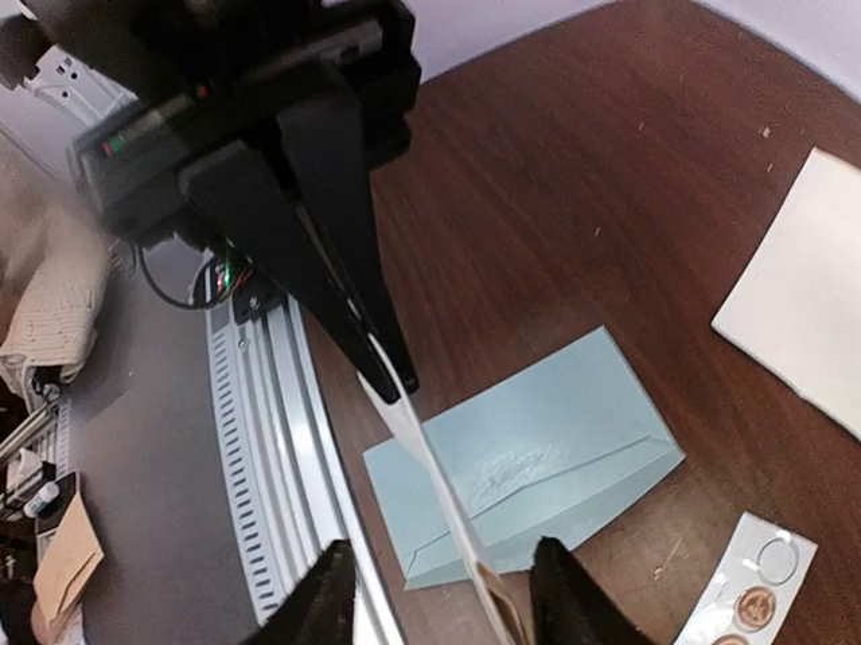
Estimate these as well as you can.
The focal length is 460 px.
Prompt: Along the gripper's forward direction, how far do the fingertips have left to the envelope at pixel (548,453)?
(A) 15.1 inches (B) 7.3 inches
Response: B

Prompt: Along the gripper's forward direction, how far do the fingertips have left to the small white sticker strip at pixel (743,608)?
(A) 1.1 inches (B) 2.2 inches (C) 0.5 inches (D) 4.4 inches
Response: B

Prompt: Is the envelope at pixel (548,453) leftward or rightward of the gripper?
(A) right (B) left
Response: A

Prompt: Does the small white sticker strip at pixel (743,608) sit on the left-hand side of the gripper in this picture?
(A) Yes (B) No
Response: B

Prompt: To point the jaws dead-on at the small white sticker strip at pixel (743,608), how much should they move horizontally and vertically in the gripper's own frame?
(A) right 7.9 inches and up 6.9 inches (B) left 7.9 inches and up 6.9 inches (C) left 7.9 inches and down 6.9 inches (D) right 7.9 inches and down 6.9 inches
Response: D

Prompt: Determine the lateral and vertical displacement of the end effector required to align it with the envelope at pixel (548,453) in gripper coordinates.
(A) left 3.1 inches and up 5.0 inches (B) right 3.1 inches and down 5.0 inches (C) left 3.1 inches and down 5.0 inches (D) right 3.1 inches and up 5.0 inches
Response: B

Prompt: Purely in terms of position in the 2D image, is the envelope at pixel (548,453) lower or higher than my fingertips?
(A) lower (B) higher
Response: B

